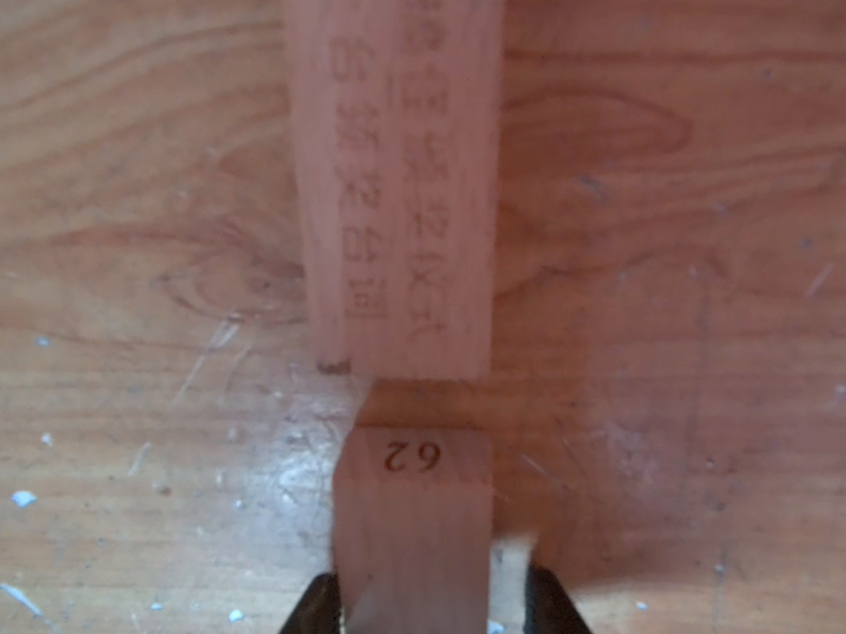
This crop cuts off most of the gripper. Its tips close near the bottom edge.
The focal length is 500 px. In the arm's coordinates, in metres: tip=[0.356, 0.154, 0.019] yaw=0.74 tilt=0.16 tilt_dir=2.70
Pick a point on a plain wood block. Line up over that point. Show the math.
Plain wood block: pixel (414, 505)
Where the gripper would land: (440, 601)
Gap right in the image ~ -0.003 m
Gap up in the image ~ 0.029 m
Image right, in the arm's axes = (cos(yaw), sin(yaw)) = (cos(0.74), sin(0.74)) = (0.738, 0.674)
Image up, in the arm's axes = (-sin(yaw), cos(yaw)) = (-0.674, 0.738)
Move = gap right * image right + gap up * image up = -0.003 * (0.738, 0.674) + 0.029 * (-0.674, 0.738) = (-0.022, 0.019) m
New position = tip + move = (0.356, 0.154) + (-0.022, 0.019) = (0.334, 0.173) m
Distance to move = sqrt((-0.022)**2 + 0.019**2) = 0.029 m
Lined up to begin with (within 0.02 m)? 0.029 >= 0.02, so no
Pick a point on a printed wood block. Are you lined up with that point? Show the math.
Printed wood block: pixel (393, 116)
Where the gripper would land: (440, 601)
Gap right in the image ~ -0.005 m
Gap up in the image ~ 0.080 m
Image right, in the arm's axes = (cos(yaw), sin(yaw)) = (cos(0.74), sin(0.74)) = (0.738, 0.674)
Image up, in the arm's axes = (-sin(yaw), cos(yaw)) = (-0.674, 0.738)
Move = gap right * image right + gap up * image up = -0.005 * (0.738, 0.674) + 0.080 * (-0.674, 0.738) = (-0.058, 0.056) m
New position = tip + move = (0.356, 0.154) + (-0.058, 0.056) = (0.298, 0.210) m
Distance to move = sqrt((-0.058)**2 + 0.056**2) = 0.081 m
Lined up (within 0.02 m)? 0.081 >= 0.02, so no
